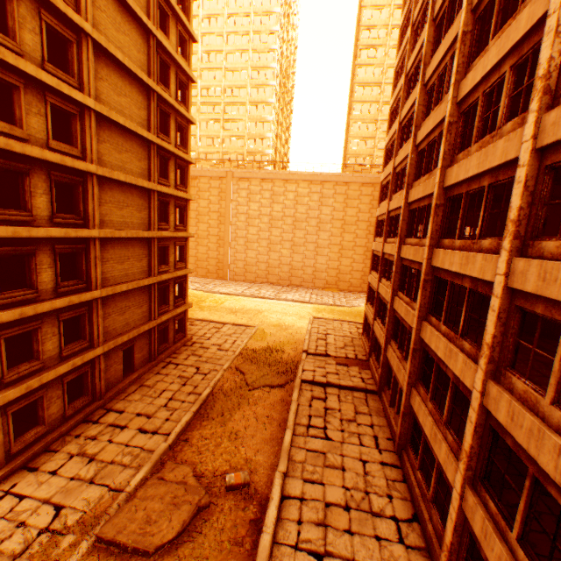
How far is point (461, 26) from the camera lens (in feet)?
33.3

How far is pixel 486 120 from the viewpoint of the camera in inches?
477

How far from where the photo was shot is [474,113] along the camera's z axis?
1038 cm

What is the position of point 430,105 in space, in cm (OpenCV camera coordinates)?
(798, -929, 1490)

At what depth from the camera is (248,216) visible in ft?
156

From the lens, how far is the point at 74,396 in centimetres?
1565

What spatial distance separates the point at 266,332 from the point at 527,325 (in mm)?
20893

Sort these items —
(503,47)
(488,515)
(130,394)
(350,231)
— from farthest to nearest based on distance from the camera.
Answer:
(350,231), (130,394), (503,47), (488,515)

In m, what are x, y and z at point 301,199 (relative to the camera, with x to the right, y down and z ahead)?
(3.37, -13.25, 45.84)

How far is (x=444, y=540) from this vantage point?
805cm

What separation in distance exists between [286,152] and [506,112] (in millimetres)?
71149

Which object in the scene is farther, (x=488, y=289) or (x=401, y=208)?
(x=401, y=208)

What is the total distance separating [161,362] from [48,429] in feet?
27.6

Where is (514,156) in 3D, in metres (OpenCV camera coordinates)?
(5.59, -2.96, 6.69)

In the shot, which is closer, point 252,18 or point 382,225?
point 382,225

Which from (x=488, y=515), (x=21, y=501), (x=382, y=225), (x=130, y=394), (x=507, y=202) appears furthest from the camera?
(x=382, y=225)

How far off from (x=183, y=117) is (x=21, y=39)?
460 inches

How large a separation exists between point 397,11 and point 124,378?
66911 mm

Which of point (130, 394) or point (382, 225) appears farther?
point (382, 225)

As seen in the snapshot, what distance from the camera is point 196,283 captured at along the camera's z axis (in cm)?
4488

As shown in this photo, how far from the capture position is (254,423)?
1497cm

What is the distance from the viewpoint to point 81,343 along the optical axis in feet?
46.4

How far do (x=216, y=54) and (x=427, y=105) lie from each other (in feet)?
182
